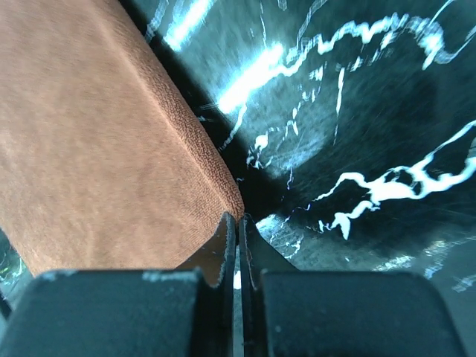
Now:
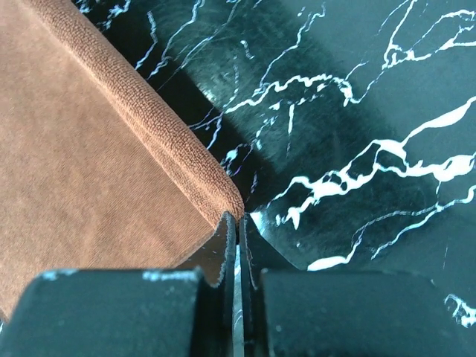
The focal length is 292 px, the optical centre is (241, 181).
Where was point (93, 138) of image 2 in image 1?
[112, 123]
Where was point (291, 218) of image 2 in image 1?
[338, 225]
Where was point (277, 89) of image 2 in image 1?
[320, 50]
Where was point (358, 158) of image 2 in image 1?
[445, 147]
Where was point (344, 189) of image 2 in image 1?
[418, 192]
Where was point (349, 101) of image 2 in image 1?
[435, 59]
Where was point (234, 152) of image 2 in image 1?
[264, 138]
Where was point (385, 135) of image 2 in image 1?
out of view
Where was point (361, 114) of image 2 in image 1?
[453, 79]
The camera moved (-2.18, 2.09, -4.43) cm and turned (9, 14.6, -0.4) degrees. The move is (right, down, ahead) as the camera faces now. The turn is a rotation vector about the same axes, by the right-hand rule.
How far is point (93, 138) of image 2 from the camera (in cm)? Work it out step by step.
Match in image 1: (112, 123)
Lens distortion: small
Corrected for the turn = (112, 123) rotated by (-9, -14.6, 0.4) degrees = (14, 163)
Shift in x = 14 − 93 = -79 px
Pixels from centre = 14 − 241 = -227 px
Depth = (focal length × move right − pixels from centre × move ahead) ÷ shift = (292 × (-2.18) − (-227) × (-4.43)) ÷ (-79) = (-636.56 − 1005.61) ÷ (-79) = -1642.17 ÷ (-79) = 20.8 cm
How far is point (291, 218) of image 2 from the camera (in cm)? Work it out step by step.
Match in image 1: (338, 225)
Lens distortion: small
Corrected for the turn = (338, 225) rotated by (-9, -14.6, 0.4) degrees = (262, 271)
Shift in y = 271 − 218 = 53 px
Pixels from centre = 271 − 181 = 90 px
Depth = (focal length × move down − pixels from centre × move ahead) ÷ shift = (292 × 2.09 − 90 × (-4.43)) ÷ 53 = (610.28 − (-398.7)) ÷ 53 = 1008.98 ÷ 53 = 19.0 cm
